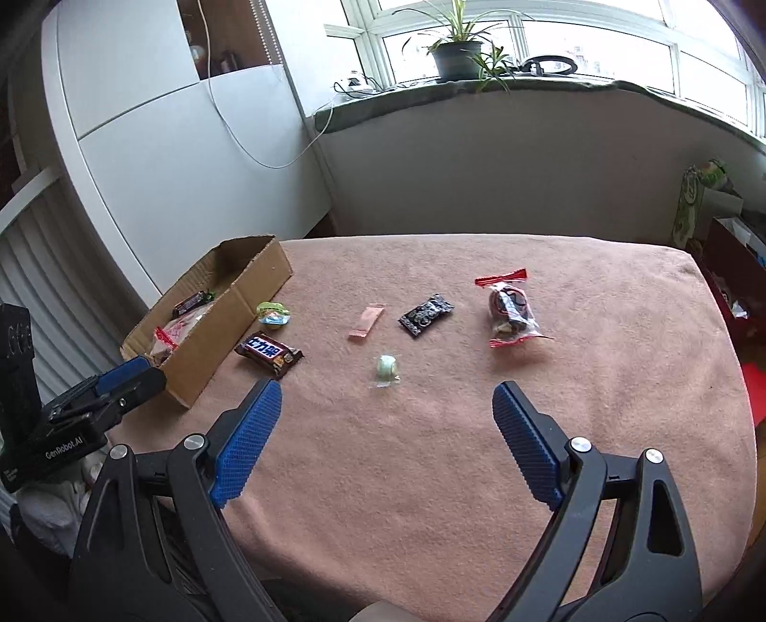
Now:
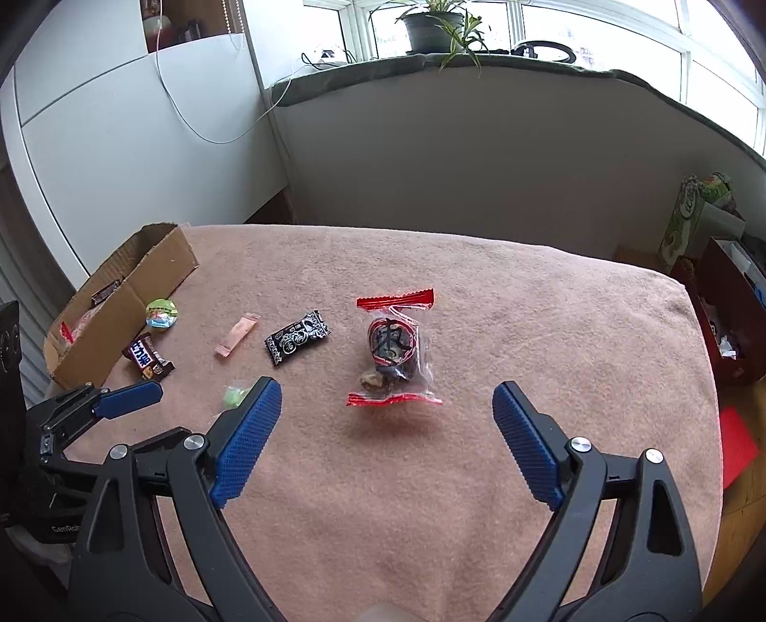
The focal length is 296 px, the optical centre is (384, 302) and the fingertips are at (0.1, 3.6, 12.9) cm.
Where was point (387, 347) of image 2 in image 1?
[509, 305]
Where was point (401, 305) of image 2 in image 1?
[507, 280]
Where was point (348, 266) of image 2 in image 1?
[448, 262]
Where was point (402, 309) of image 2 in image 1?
[509, 282]
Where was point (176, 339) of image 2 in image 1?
[296, 334]
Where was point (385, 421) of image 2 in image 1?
[514, 359]
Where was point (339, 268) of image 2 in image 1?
[441, 263]
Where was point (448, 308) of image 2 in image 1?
[532, 283]
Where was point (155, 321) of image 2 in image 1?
[270, 319]
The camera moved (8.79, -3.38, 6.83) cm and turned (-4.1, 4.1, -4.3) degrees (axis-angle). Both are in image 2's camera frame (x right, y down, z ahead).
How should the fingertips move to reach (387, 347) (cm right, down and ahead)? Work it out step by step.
Match in image 1: (509, 305)
Lens distortion: too large to triangulate
Depth by eye ≈ 17.4 cm
Right of the camera = (x - centre x) × depth / focal length = (387 - 384) × 17.4 / 296 = 0.2 cm
Down from the camera = (y - centre y) × depth / focal length = (347 - 302) × 17.4 / 296 = 2.6 cm
Offset = (right, down, depth) - fingertips = (0.2, 2.6, 17.4) - (0.1, 3.6, 12.9) = (0.1, -1.0, 4.5) cm
Is that point where the fingertips would close? no
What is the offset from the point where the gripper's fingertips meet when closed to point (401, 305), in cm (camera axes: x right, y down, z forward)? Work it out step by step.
Match in image 1: (507, 280)
Lens distortion: too large to triangulate
Depth by eye ≈ 20.0 cm
Right of the camera = (x - centre x) × depth / focal length = (401 - 384) × 20.0 / 296 = 1.1 cm
Down from the camera = (y - centre y) × depth / focal length = (305 - 302) × 20.0 / 296 = 0.2 cm
Offset = (right, down, depth) - fingertips = (1.1, 0.2, 20.0) - (0.1, 3.6, 12.9) = (1.0, -3.4, 7.1) cm
Is that point where the fingertips would close? no
